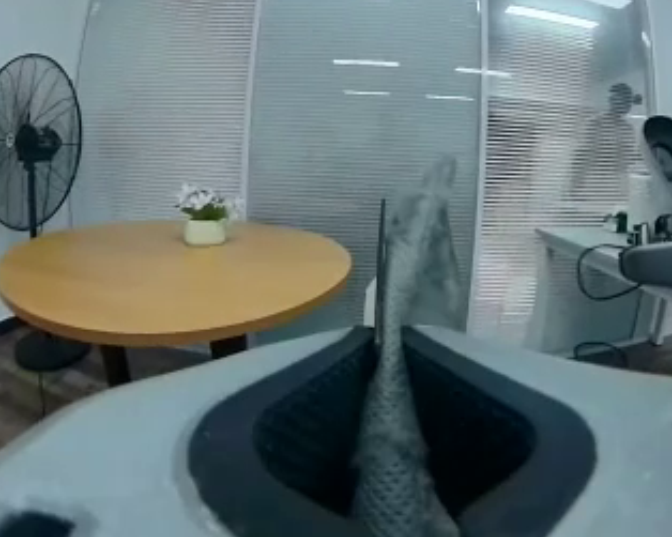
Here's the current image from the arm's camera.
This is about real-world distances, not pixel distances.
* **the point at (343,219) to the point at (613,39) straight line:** 1.78 m
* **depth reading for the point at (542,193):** 1.35 m
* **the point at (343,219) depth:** 1.47 m
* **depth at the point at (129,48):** 1.30 m
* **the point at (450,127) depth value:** 1.29 m
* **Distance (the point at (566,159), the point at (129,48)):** 2.35 m
